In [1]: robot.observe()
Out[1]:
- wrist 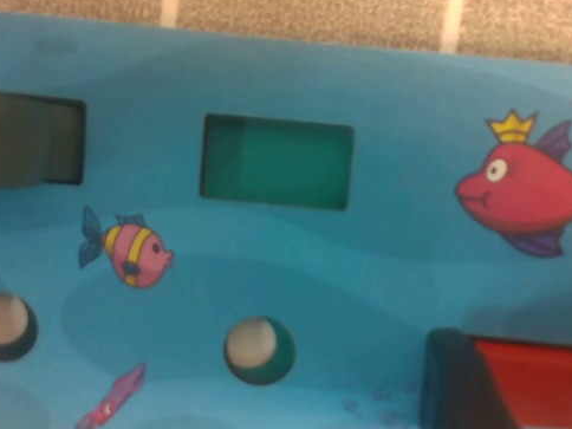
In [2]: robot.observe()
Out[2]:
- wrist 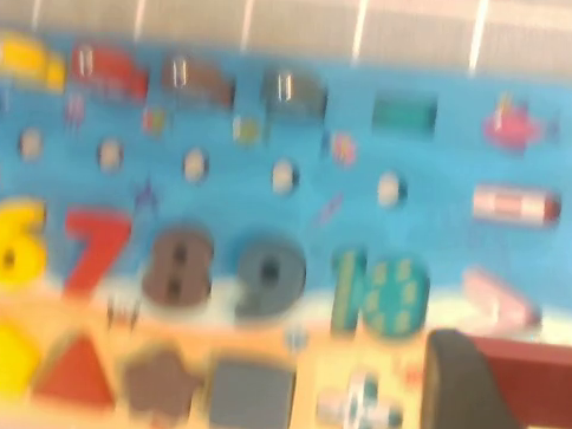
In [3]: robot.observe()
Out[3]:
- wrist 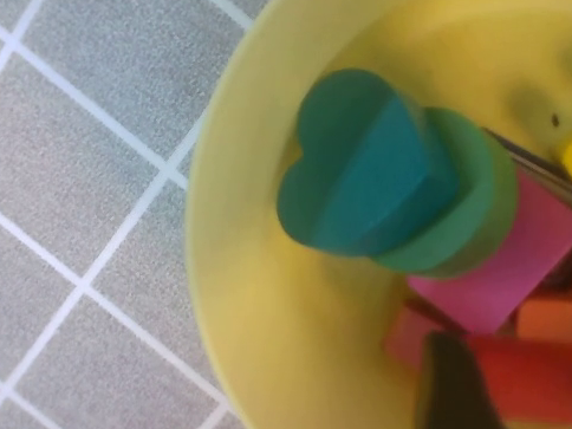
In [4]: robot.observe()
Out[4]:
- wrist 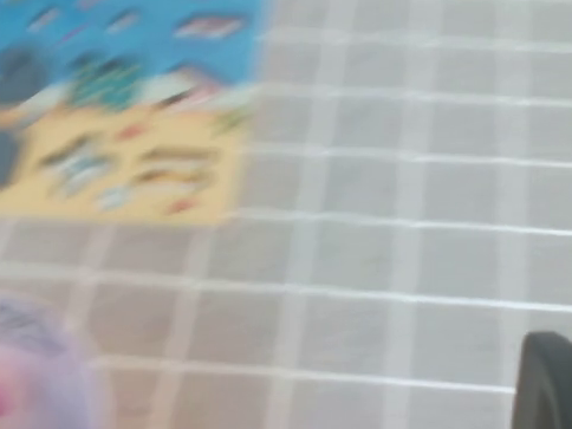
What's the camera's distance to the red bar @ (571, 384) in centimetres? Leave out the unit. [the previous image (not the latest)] 11.8
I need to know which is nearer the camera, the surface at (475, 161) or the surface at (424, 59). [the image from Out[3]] surface at (475, 161)
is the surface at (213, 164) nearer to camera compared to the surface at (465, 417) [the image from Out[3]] no
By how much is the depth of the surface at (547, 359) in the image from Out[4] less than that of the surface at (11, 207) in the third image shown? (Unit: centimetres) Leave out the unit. 8.8
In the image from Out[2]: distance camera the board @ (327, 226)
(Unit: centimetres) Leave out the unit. 30.6
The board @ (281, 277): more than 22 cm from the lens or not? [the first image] no
